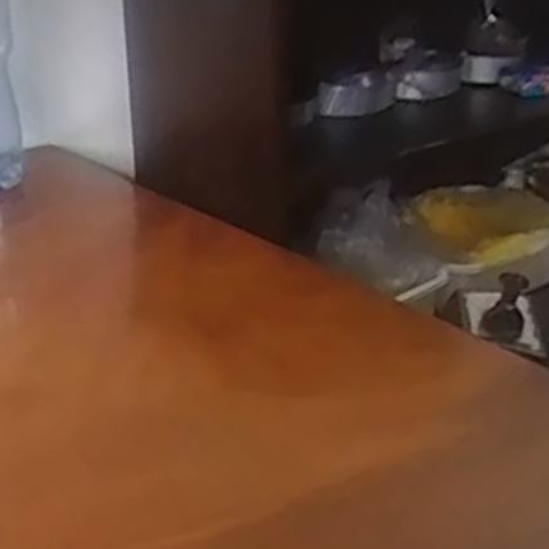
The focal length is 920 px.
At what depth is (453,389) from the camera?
0.561 meters

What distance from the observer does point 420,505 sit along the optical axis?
0.457 meters

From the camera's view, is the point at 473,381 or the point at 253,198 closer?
the point at 473,381

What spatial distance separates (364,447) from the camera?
0.502 metres

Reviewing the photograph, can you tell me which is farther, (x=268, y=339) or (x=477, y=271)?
(x=477, y=271)

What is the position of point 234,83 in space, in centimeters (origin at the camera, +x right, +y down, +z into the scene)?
(-4.1, -19.4, 92.5)

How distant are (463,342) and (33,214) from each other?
0.502 metres

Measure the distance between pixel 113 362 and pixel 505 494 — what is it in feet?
0.844

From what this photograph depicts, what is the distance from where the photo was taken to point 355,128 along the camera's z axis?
55.64 inches

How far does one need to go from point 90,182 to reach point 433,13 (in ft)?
1.975

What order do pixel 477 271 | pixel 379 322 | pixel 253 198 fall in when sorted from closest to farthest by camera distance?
pixel 379 322, pixel 253 198, pixel 477 271

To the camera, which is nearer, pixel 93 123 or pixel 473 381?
pixel 473 381

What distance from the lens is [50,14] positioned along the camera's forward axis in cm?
103.8

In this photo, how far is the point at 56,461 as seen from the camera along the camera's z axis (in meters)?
0.483

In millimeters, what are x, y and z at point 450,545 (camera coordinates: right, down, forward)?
(82, 126, 434)

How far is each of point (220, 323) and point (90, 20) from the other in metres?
0.553

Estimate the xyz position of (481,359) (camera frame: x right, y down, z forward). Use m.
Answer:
(0.132, 0.054, 0.598)

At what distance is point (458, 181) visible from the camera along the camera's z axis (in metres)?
1.469

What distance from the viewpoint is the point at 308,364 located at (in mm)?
588

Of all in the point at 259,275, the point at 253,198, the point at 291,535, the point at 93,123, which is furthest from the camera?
the point at 93,123

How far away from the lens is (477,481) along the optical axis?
474 millimetres

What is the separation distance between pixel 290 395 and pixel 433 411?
0.277 feet

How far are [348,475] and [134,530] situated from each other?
116 millimetres
